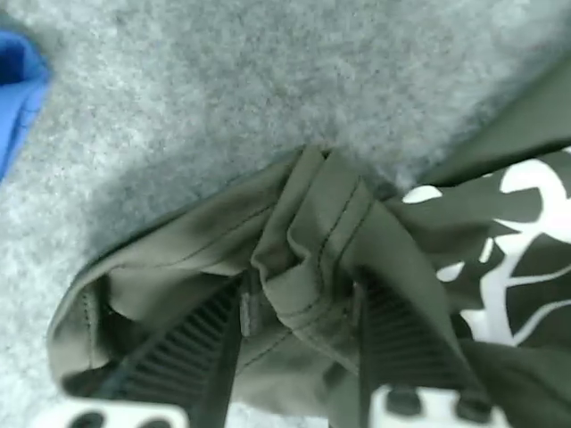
Prompt: What distance separates point (424, 38) from the camera in centimeters?
Response: Approx. 11.9 centimeters.

Prompt: How far does the camera sit from point (68, 329) in centimeters?
Response: Approx. 13.2 centimeters.

Prompt: What's the depth to point (105, 44) in centimeters?
Response: Approx. 11.7 centimeters.

